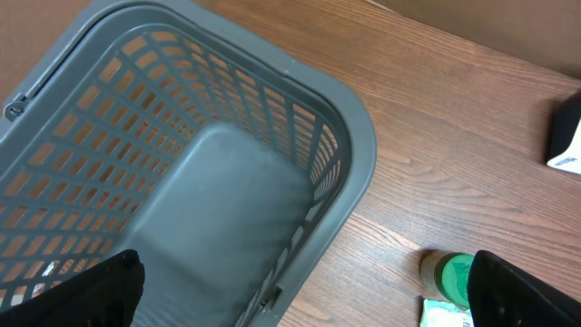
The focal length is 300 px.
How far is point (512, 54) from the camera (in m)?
0.524
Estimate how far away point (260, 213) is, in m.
0.475
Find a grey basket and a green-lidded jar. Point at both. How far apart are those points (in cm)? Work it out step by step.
Grey basket: at (140, 172), depth ≈ 43.9 cm
Green-lidded jar: at (445, 268), depth ≈ 37.7 cm
Gap across the image ≈ 44.1 cm
Depth gap = 43.9 - 37.7 = 6.2 cm
Total distance = sqrt(gap across the image^2 + depth gap^2) = sqrt(44.1^2 + 6.2^2) = 44.5 cm
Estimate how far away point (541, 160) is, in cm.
47.8
